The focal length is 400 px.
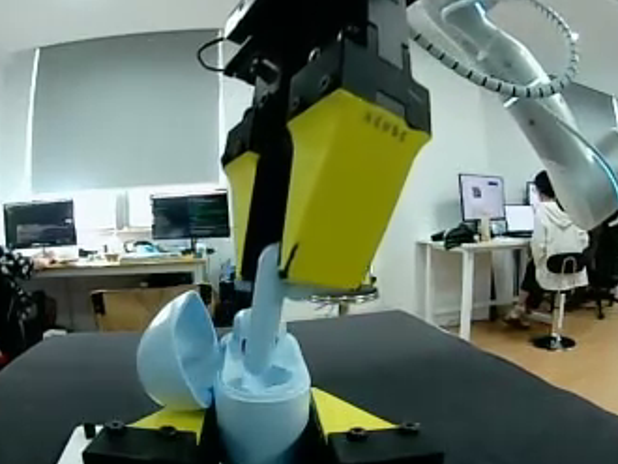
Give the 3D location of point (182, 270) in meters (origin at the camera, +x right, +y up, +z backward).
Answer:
(-0.743, -0.226, -2.239)

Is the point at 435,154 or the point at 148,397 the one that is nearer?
the point at 148,397

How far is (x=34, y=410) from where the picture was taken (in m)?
0.316

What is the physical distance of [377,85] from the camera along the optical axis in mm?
76

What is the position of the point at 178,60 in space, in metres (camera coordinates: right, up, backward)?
(-0.984, 1.356, -2.763)

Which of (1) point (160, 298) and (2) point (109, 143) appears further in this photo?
(2) point (109, 143)

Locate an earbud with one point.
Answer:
[261, 305]

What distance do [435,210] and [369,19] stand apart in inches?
120.36

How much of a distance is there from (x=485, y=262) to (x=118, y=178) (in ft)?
9.845

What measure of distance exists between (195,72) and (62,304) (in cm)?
205.8

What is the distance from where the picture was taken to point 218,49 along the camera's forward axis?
284.0cm

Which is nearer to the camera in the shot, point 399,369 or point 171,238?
point 399,369

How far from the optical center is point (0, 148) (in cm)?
243.4

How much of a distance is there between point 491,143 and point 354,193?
3528 millimetres

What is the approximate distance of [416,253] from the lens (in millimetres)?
2940

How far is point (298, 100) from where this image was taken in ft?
0.276

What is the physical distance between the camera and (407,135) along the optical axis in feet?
0.259

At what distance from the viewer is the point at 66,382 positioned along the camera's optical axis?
39.8 centimetres
